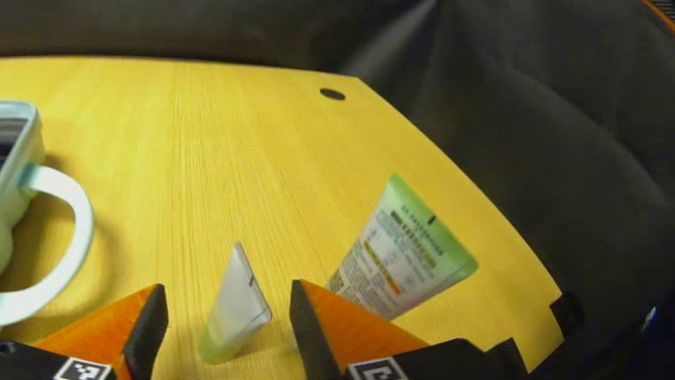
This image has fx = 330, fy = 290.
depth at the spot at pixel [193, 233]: 25 cm
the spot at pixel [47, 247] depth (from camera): 17 cm
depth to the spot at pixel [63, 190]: 17 cm
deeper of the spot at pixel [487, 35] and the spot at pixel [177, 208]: the spot at pixel [487, 35]
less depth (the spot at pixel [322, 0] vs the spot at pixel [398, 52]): the spot at pixel [322, 0]
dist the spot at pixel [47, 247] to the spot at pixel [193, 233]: 13 cm
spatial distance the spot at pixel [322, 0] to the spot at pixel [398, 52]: 24 cm
